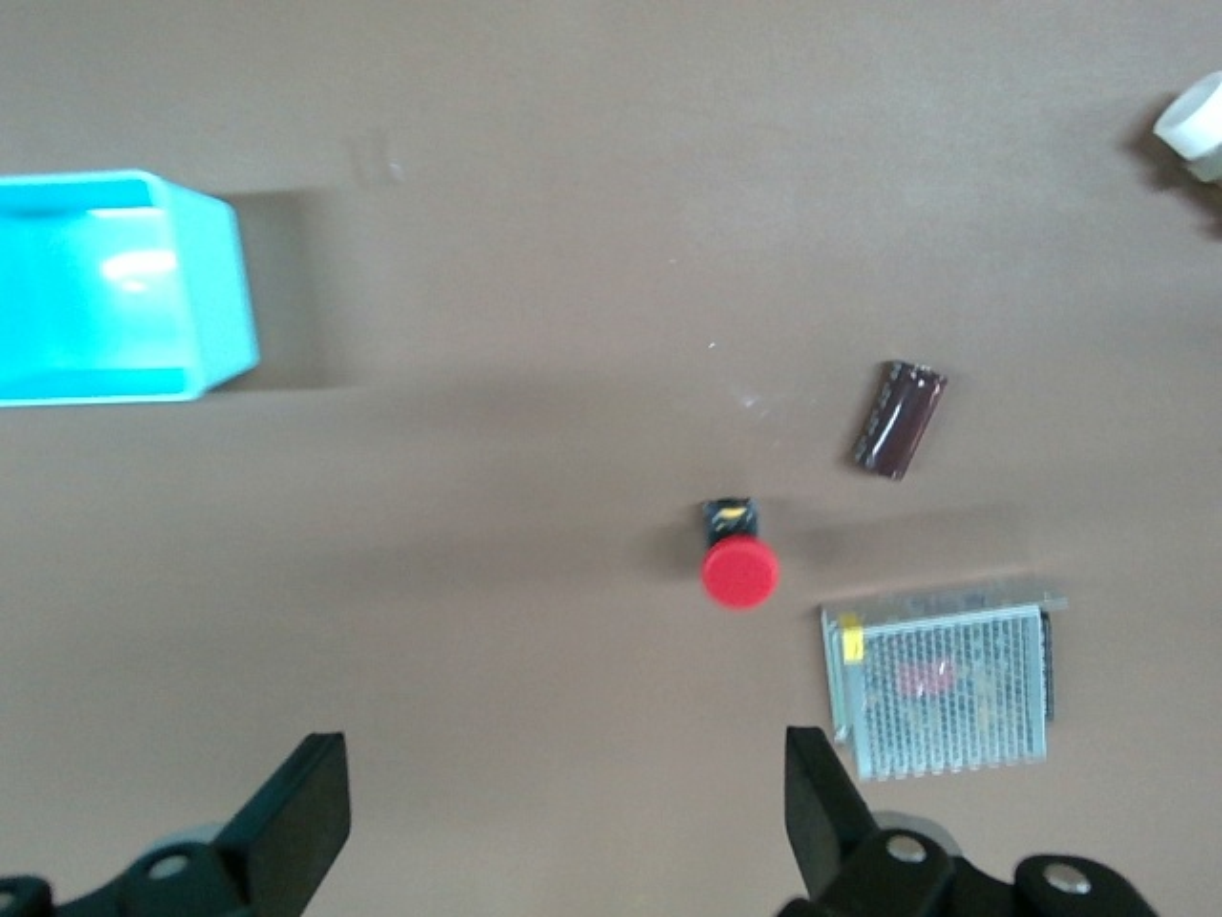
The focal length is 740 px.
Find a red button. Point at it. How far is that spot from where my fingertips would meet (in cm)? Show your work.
Where the fingertips would meet: at (570, 746), depth ≈ 16.4 cm
Red button: at (739, 572), depth ≈ 37.0 cm
Ahead = object depth - fingertip depth = 37.0 - 16.4 = 20.6 cm
Right of the fingertips ≈ 7.2 cm
Down from the fingertips ≈ -1.0 cm
Straight-line distance = sqrt(ahead^2 + right^2 + down^2) = sqrt(20.6^2 + 7.2^2 + (-1.0)^2) = 21.8 cm
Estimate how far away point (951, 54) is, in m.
0.371
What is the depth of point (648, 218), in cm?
40.1
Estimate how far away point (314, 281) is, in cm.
42.1
